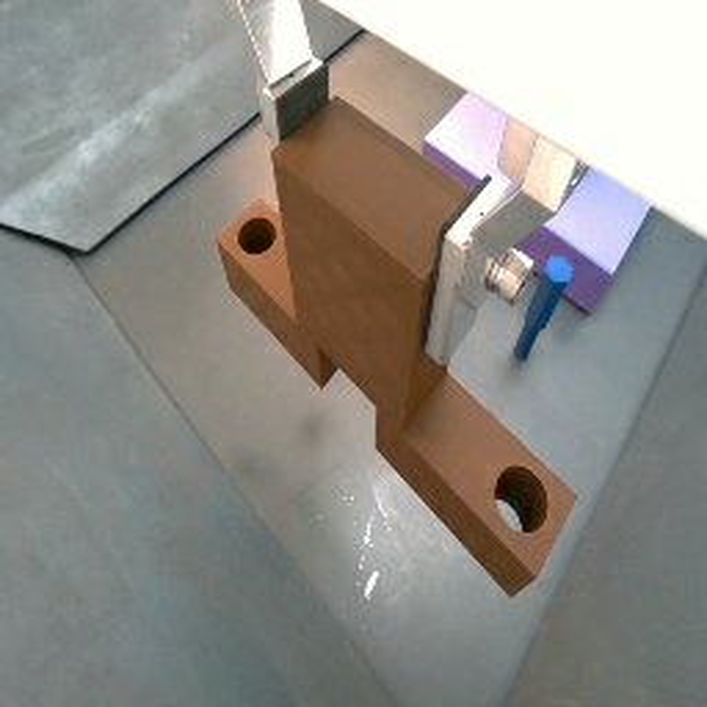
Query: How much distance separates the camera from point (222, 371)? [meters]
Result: Approx. 0.442 m.
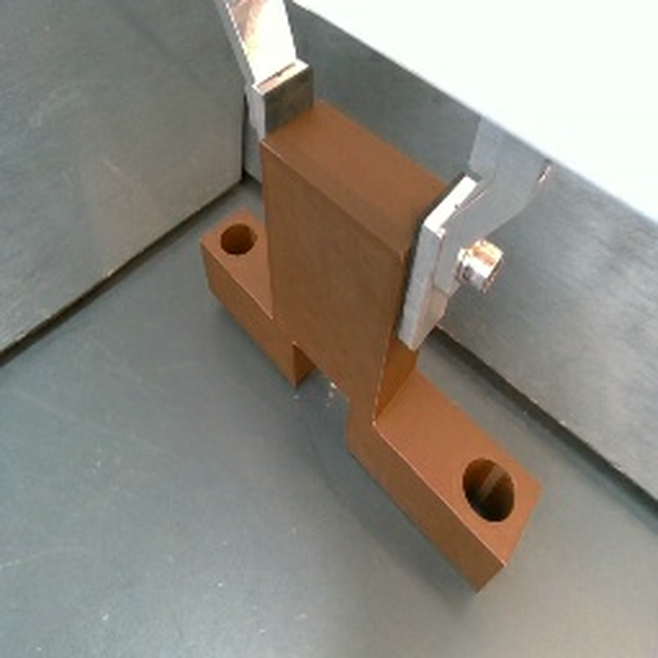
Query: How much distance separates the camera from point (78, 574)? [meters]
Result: Approx. 0.165 m.
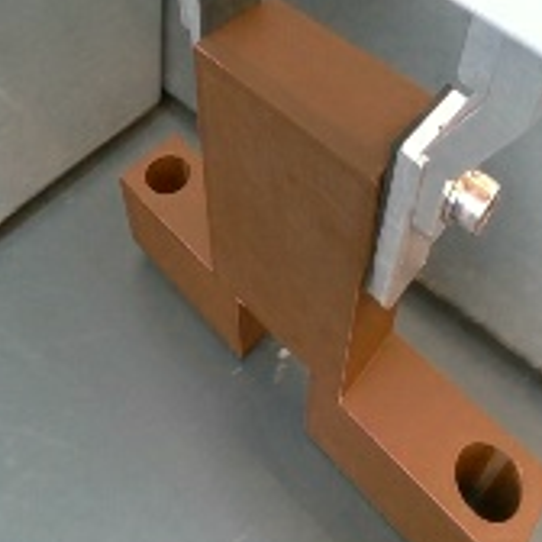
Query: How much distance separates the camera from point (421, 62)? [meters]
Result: Approx. 0.226 m.
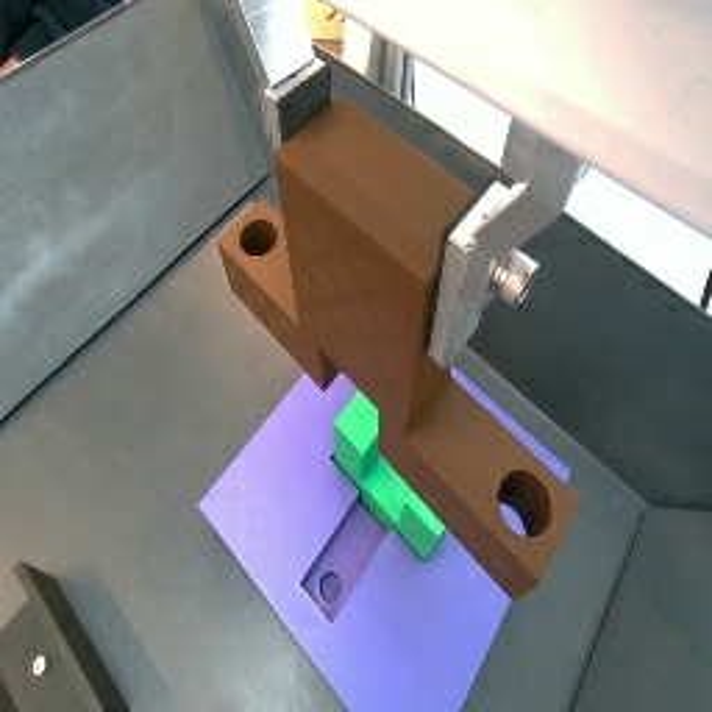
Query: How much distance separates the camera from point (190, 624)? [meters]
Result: Approx. 0.376 m.
